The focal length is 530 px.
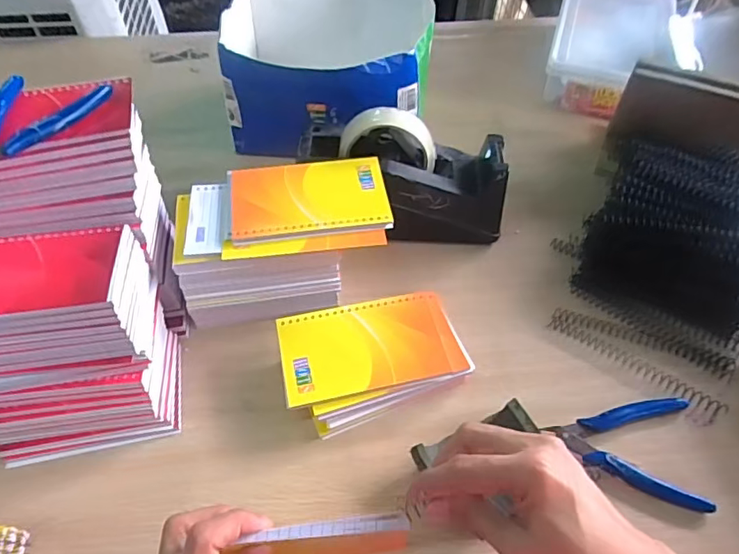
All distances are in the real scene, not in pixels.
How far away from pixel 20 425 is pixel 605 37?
797mm

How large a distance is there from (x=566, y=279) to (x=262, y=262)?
0.29 m

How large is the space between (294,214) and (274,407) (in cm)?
16.0

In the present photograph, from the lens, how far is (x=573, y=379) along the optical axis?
447 mm

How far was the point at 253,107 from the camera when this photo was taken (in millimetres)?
580

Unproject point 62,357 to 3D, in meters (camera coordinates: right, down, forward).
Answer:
(-0.217, 0.057, 0.376)

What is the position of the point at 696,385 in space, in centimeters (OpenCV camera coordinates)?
(27.3, 9.0, 44.3)

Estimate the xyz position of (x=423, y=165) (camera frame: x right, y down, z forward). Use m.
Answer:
(0.052, -0.108, 0.514)

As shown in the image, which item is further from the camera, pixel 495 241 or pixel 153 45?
pixel 153 45

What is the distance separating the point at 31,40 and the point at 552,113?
0.78 m

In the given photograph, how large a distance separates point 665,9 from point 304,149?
58.7 cm

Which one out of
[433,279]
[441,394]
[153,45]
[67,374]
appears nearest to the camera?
[67,374]

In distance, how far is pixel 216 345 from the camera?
473 mm

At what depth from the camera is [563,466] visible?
0.916 ft

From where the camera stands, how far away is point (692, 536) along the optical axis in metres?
0.38

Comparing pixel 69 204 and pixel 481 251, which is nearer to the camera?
pixel 69 204

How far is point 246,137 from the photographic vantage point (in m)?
0.61

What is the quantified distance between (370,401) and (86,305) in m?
0.21

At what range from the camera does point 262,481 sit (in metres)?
0.40

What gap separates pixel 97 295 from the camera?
35.5 cm

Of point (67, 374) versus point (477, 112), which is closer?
point (67, 374)

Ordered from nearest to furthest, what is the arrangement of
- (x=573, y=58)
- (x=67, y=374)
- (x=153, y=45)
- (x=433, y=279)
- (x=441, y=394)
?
(x=67, y=374) → (x=441, y=394) → (x=433, y=279) → (x=573, y=58) → (x=153, y=45)

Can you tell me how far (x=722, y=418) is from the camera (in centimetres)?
42.8
